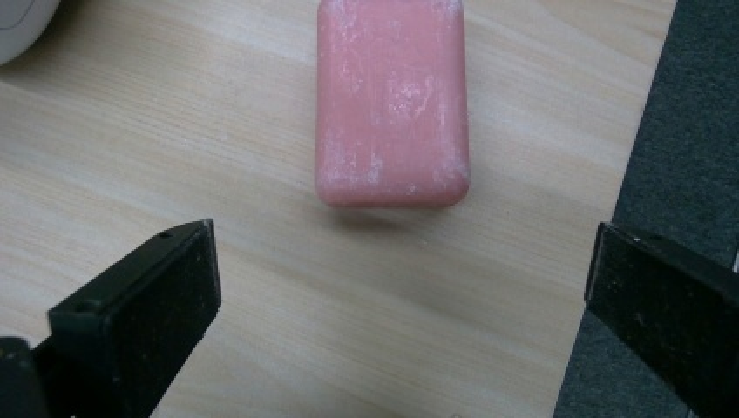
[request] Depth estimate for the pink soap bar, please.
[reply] 12.5 centimeters
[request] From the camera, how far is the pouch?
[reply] no pouch in this image
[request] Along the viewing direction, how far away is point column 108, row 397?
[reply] 5.8 centimeters
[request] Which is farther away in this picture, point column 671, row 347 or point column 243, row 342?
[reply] point column 243, row 342
